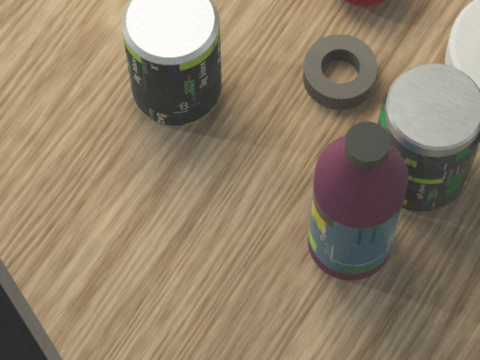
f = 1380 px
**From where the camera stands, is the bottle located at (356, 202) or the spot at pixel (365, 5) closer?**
The bottle located at (356, 202)

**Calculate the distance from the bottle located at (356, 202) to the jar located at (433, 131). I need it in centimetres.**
9.1 cm

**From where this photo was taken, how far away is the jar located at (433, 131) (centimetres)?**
99.5 cm

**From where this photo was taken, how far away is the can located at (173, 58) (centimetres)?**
102.4 cm

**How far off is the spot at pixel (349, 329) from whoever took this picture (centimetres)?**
105.0 cm

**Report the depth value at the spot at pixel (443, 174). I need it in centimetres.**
102.3 cm

